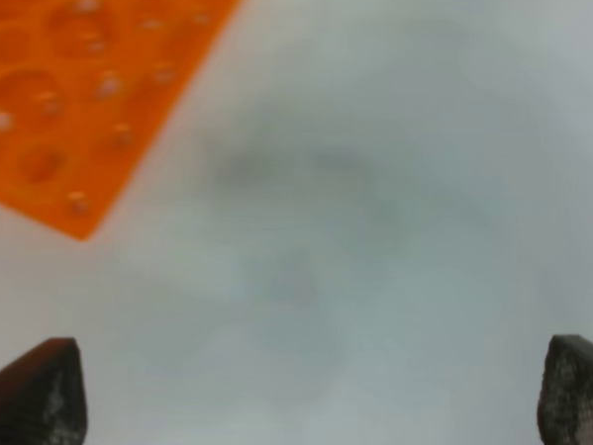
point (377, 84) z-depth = 29.9cm.
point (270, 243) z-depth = 26.8cm.
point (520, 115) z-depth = 29.9cm.
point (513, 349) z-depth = 25.9cm.
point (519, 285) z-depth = 26.9cm.
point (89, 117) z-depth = 23.4cm.
